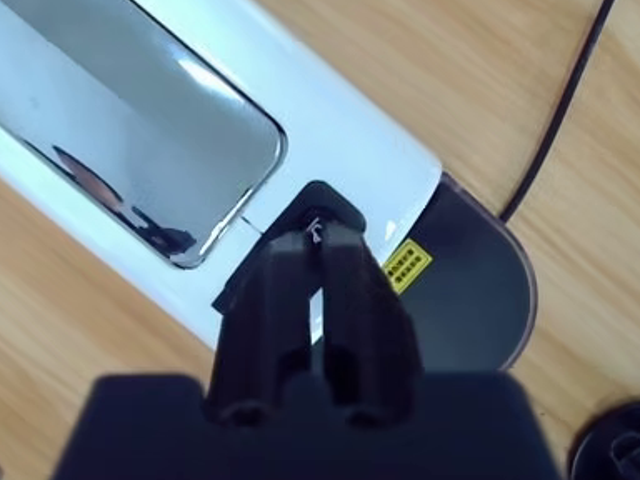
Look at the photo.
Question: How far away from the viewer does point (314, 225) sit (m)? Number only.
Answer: 0.13

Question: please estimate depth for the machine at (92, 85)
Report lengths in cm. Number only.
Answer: 13

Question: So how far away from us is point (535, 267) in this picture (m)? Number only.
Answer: 0.35

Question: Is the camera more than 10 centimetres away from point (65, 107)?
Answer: Yep

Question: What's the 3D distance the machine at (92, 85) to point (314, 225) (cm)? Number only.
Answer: 7

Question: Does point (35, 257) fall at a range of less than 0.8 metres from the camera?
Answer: Yep

